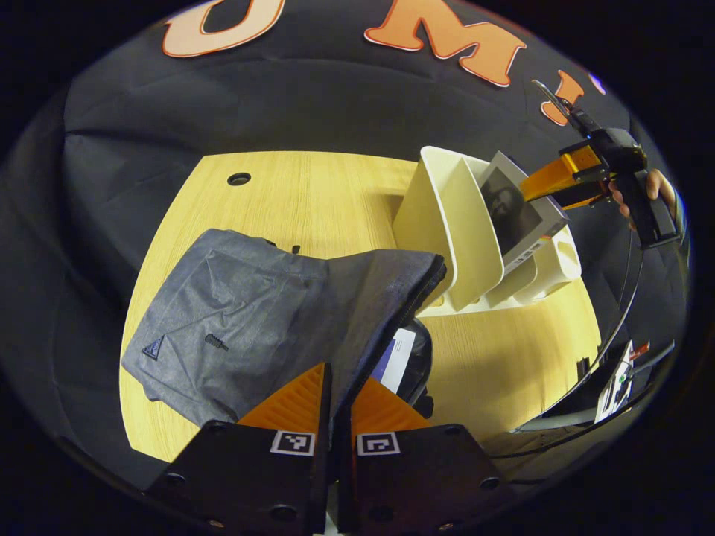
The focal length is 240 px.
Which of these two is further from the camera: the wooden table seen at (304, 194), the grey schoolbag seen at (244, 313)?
wooden table
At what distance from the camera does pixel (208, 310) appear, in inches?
10.4
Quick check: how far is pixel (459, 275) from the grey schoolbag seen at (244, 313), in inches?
14.0
